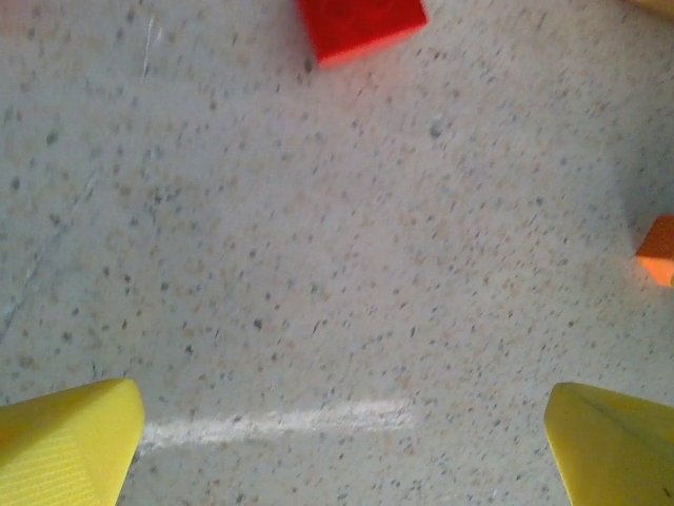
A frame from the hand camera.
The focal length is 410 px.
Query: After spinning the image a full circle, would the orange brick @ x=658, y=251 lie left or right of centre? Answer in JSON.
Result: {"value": "right"}
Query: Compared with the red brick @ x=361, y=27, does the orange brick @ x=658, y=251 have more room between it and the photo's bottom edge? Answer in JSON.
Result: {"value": "no"}
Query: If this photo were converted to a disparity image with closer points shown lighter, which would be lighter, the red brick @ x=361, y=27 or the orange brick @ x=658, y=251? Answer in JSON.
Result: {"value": "the red brick"}
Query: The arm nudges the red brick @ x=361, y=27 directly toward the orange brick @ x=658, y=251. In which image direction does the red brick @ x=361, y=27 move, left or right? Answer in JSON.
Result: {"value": "right"}
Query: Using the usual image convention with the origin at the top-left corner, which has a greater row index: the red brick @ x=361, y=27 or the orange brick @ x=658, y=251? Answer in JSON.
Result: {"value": "the orange brick"}
